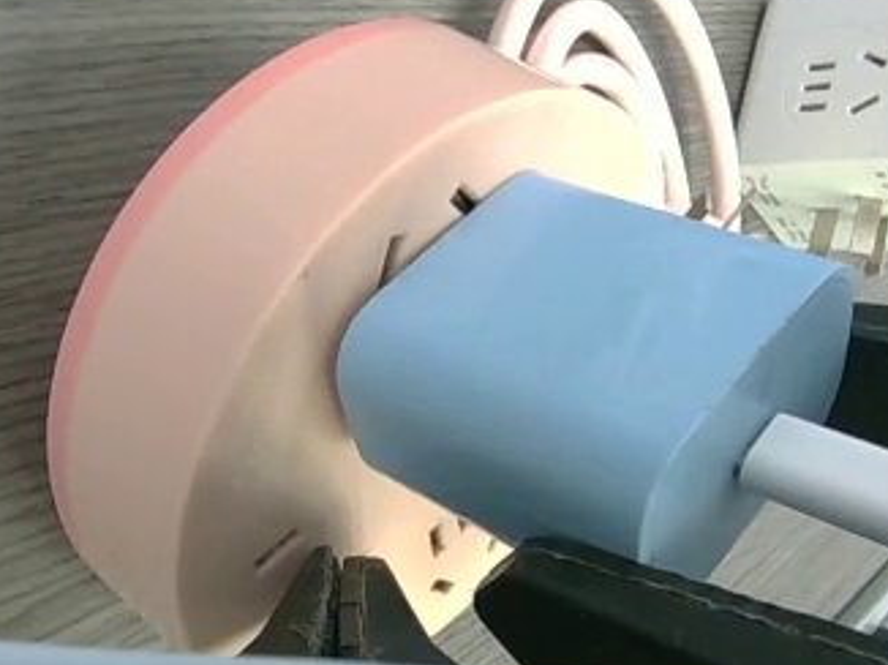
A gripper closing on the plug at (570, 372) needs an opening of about 4.5 cm.
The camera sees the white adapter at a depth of 28.6 cm.
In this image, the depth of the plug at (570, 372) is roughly 10.8 cm.
